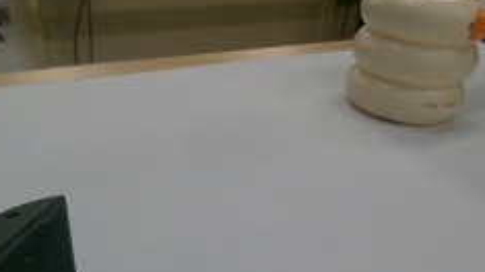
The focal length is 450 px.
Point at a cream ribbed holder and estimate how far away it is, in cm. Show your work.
Position in the image: (415, 52)
Edges: (353, 43), (475, 64)
Size in the image = sqrt((475 - 353)^2 + (64 - 43)^2) = 124 px
Real size: about 9.7 cm
Distance = focal length * real size / size in the image = 450 * 9.7 / 124 = 35.2 cm
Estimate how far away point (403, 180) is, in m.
0.300
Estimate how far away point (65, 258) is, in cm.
8.6
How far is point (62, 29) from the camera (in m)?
1.418
